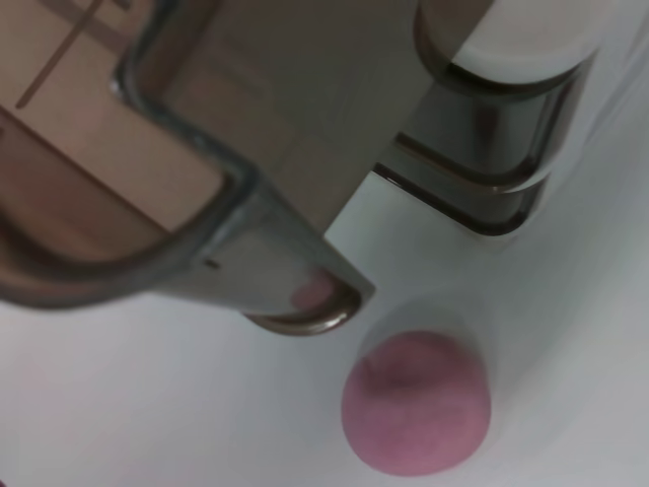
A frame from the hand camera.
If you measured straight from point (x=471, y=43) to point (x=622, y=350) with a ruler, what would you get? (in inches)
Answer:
Point (x=471, y=43) and point (x=622, y=350) are 9.2 in apart.
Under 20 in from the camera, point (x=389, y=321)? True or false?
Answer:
True.
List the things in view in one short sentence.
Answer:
A round pink object, shiny metal parts with curved edges, and a pale rounded object at the top are in view on or above a white surface.
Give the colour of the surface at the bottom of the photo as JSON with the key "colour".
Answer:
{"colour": "white"}
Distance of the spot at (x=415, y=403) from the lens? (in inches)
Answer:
From the lens, the spot at (x=415, y=403) is about 12.6 in away.
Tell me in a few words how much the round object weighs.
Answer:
Can't tell from the photo.
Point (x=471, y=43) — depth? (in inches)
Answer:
The camera sees point (x=471, y=43) at a depth of 5.5 in.
